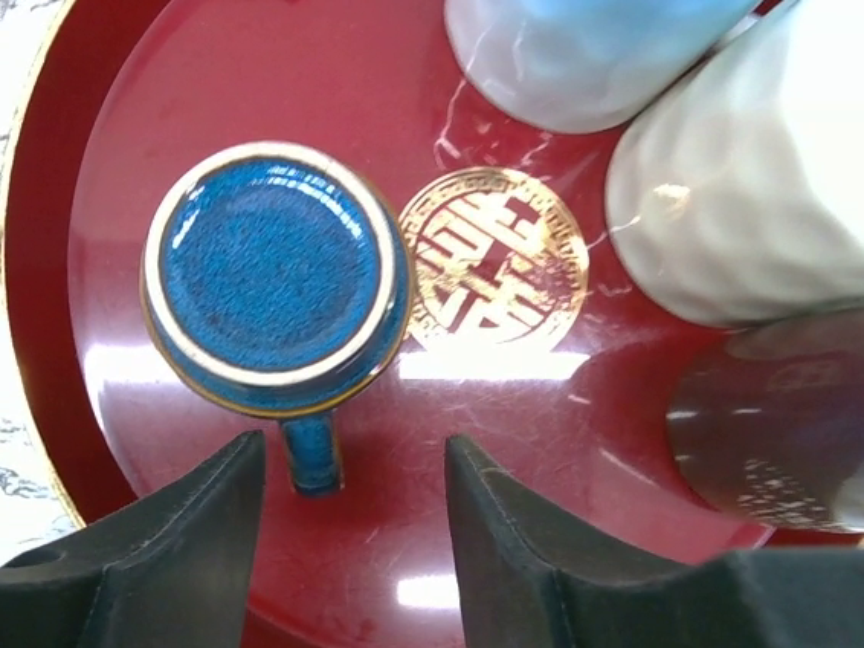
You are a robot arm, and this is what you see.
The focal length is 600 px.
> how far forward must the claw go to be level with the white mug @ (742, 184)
50 mm
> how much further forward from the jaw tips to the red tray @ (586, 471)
26 mm
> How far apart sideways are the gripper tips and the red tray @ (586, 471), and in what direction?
right: 79 mm
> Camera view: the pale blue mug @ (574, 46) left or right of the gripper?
right
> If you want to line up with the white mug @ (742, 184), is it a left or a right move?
right
